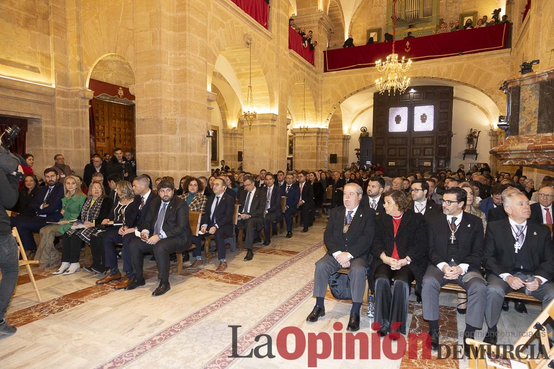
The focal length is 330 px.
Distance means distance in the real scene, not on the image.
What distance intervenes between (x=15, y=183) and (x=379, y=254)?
3.56 metres

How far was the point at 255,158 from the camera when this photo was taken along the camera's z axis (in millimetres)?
11586

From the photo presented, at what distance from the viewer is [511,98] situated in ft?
11.4

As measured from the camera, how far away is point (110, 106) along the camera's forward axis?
449 inches

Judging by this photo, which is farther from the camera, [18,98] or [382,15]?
[382,15]

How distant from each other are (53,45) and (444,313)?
984 centimetres

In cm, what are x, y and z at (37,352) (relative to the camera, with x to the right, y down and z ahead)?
(-203, 142, 281)

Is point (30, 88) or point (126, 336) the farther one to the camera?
point (30, 88)

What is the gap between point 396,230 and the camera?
340 centimetres

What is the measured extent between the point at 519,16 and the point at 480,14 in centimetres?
572

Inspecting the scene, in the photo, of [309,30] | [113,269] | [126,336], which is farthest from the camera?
[309,30]

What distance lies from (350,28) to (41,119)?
15.5 meters

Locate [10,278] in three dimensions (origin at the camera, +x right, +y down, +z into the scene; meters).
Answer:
(-2.49, 0.88, 3.12)

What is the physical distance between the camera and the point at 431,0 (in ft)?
52.9

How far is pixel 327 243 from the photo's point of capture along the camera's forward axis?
3.75m

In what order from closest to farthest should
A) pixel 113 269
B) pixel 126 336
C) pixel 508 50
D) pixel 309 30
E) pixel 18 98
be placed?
pixel 126 336, pixel 113 269, pixel 18 98, pixel 508 50, pixel 309 30

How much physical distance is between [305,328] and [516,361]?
1.71m

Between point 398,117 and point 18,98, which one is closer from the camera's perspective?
point 18,98

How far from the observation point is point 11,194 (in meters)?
2.93

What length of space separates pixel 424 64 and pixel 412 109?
382cm

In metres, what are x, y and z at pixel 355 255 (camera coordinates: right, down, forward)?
(0.84, 0.77, 3.59)

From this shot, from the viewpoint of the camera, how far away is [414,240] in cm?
333

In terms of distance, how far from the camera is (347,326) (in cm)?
326
